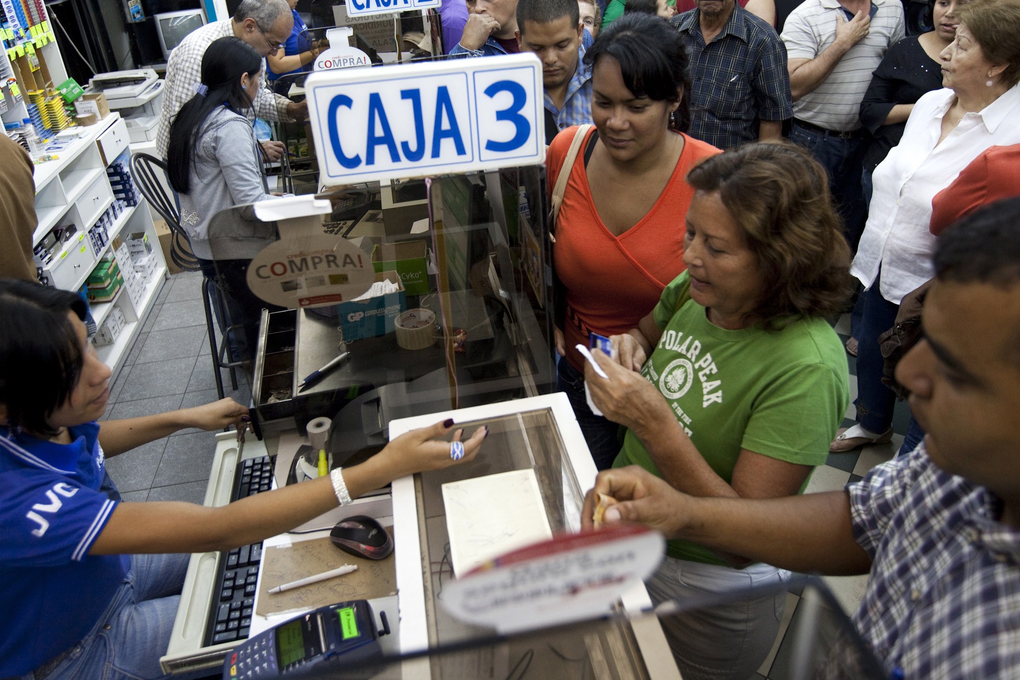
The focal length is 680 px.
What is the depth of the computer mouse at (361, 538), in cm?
135.6
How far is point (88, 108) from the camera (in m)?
4.312
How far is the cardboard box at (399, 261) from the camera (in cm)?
153.4
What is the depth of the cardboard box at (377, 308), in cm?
156.0
